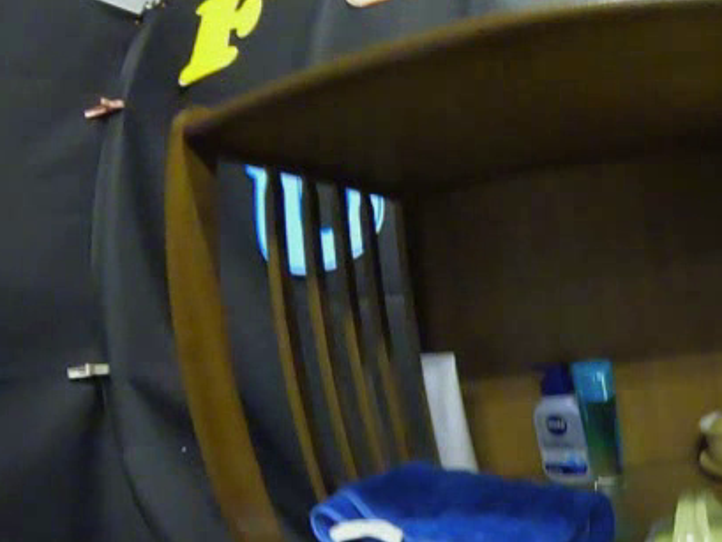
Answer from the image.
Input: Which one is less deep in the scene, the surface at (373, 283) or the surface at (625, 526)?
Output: the surface at (625, 526)
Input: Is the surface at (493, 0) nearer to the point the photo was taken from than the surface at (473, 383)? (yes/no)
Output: no
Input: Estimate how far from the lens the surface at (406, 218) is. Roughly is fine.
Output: 66 centimetres
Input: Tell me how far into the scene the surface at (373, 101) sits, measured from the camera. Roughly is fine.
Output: 36 centimetres
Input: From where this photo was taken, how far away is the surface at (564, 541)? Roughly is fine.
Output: 31 centimetres
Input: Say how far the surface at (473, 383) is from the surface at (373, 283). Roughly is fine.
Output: 18 centimetres
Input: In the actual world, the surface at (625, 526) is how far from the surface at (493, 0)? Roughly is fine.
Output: 111 centimetres
